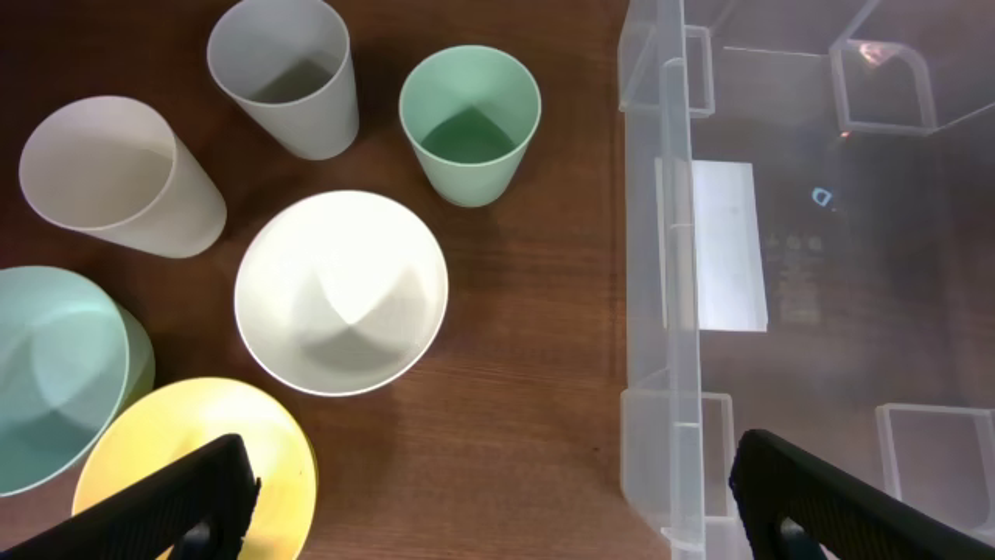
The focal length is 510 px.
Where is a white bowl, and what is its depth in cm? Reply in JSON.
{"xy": [344, 280], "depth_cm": 33.1}
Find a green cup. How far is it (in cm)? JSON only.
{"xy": [471, 101], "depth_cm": 33.0}
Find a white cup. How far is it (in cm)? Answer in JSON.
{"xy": [277, 45], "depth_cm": 31.8}
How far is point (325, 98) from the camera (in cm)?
28.5
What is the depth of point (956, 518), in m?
0.317
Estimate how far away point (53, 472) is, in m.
0.275
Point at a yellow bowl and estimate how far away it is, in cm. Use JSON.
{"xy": [202, 409], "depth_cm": 28.7}
